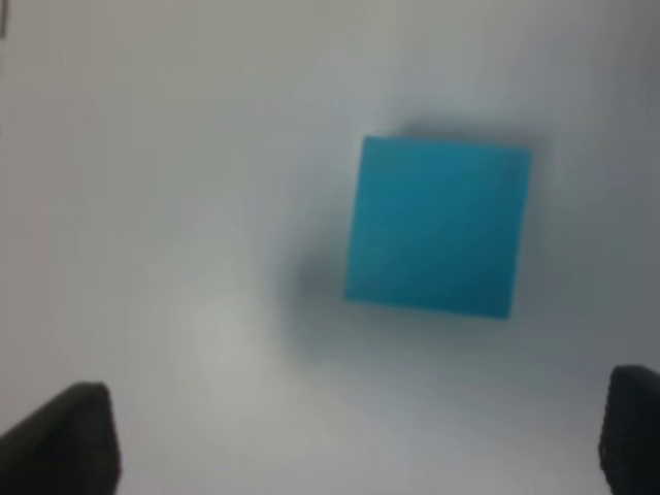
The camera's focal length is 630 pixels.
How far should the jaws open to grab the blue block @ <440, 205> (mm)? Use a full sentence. The physical width of the blue block @ <440, 205> comes out to 39 mm.
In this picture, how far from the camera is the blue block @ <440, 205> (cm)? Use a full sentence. The depth of the blue block @ <440, 205> is 15.0 cm.
